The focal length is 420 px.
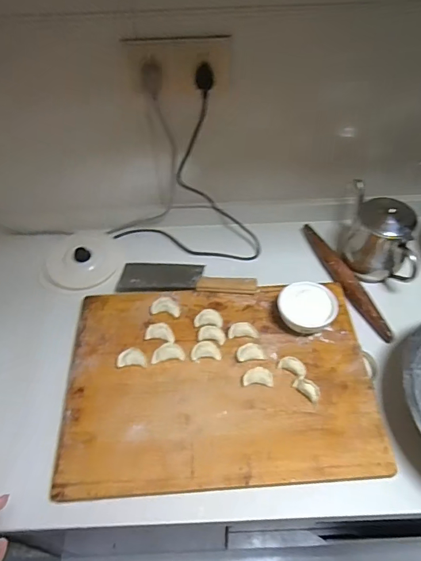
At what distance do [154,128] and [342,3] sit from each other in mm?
545

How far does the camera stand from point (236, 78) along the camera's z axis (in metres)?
0.998

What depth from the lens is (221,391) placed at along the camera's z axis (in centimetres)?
69.4

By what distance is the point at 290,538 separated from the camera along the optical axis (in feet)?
3.977

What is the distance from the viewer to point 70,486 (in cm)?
61.2

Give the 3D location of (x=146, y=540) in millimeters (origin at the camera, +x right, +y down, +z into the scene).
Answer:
(-185, 751, 1222)

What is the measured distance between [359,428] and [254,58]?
0.821 metres

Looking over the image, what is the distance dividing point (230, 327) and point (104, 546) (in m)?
0.865

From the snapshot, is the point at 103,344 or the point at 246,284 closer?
the point at 103,344

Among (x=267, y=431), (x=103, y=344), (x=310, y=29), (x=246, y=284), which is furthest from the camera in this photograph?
(x=310, y=29)

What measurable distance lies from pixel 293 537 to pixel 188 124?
1.143 metres

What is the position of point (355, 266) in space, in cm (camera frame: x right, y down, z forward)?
(29.3, -2.7, 85.7)

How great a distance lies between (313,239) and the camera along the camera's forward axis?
3.002ft

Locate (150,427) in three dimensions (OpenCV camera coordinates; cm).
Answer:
(-9.3, 22.8, 65.6)

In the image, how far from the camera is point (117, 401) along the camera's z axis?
682 millimetres

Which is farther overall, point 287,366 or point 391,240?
point 391,240

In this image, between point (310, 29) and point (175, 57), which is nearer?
point (175, 57)

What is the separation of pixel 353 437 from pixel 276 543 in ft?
2.504

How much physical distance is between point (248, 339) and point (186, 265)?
0.223 metres

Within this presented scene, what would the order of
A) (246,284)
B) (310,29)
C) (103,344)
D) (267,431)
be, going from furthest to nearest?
(310,29), (246,284), (103,344), (267,431)

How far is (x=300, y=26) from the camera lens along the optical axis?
96.3cm

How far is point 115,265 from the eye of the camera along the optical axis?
2.909 feet

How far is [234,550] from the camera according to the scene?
1.214 m
